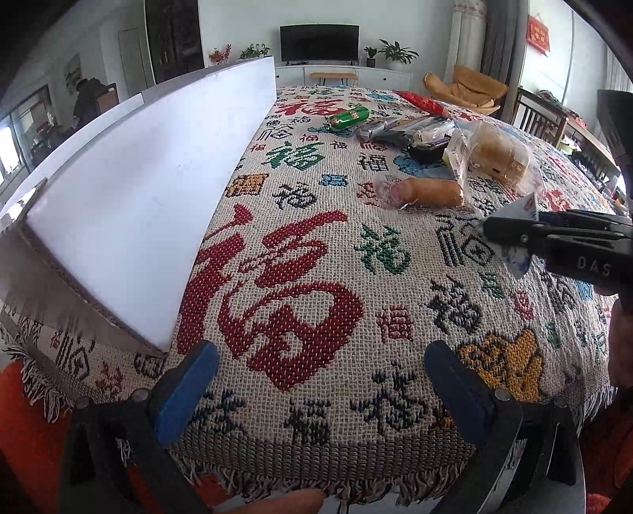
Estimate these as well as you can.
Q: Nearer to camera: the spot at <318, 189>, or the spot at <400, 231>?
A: the spot at <400, 231>
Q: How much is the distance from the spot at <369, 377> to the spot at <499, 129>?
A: 32.2 centimetres
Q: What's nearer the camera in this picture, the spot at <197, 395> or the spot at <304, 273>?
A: the spot at <197, 395>
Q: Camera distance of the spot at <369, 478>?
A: 7.4 centimetres
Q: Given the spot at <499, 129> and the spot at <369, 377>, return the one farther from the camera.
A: the spot at <499, 129>
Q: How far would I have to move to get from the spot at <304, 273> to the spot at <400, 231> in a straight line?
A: 7.3 centimetres
